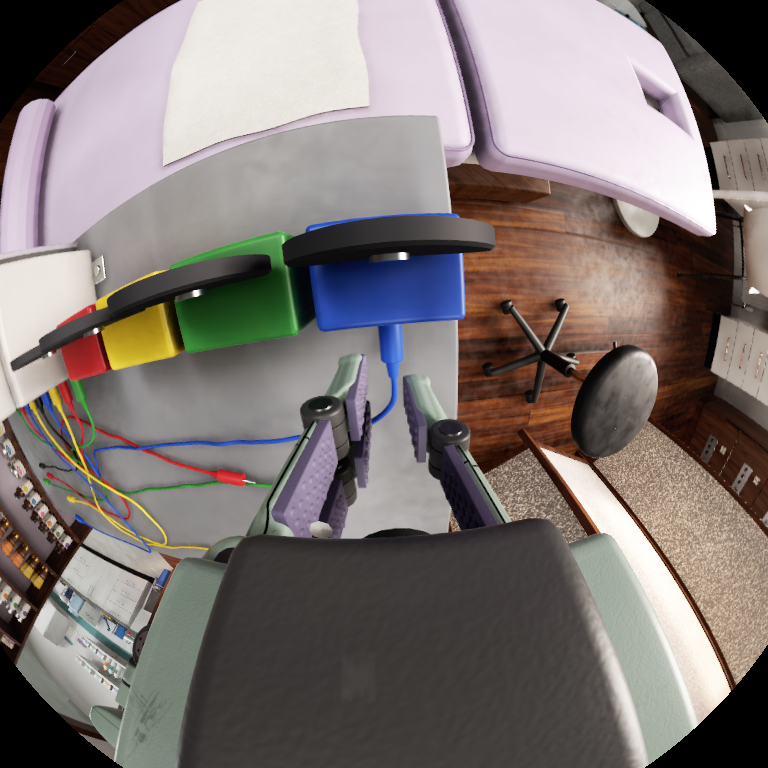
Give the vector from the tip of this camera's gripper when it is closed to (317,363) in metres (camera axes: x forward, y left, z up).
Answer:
(0.068, 0.050, 0.027)

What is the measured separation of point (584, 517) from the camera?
687 millimetres

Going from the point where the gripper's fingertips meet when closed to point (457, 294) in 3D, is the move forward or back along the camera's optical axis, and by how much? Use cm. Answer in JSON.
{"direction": "back", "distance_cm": 2.7}

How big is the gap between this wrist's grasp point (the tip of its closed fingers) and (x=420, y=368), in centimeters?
7.9

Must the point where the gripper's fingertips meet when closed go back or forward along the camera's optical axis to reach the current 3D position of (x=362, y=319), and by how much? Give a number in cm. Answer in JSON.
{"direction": "back", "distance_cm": 2.3}

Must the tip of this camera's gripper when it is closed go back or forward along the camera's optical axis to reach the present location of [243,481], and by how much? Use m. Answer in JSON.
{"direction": "forward", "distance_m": 0.103}

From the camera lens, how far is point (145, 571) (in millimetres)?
2065

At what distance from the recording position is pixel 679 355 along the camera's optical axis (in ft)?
3.521

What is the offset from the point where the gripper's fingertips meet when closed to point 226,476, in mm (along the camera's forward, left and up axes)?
(98, 154, -78)

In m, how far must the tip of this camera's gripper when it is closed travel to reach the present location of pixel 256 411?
0.136

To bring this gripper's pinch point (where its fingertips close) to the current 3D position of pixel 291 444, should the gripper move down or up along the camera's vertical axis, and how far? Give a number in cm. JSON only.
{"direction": "down", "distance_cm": 4.0}

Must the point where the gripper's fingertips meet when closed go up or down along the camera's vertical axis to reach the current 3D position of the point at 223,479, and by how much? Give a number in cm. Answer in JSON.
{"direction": "down", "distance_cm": 8.1}

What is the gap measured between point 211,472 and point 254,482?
0.049m

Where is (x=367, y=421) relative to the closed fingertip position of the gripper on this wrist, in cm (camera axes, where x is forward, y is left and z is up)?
(0.1, 0.9, -0.6)

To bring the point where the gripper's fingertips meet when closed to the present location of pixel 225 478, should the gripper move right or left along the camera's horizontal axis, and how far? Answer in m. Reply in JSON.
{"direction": "left", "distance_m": 0.155}

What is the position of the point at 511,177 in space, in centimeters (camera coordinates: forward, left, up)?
(62.3, -38.6, 62.5)

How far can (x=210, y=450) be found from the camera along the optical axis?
231 mm

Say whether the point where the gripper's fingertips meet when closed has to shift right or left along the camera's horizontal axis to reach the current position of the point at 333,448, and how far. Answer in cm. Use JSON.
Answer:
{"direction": "left", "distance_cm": 1.8}

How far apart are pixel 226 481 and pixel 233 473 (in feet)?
0.037
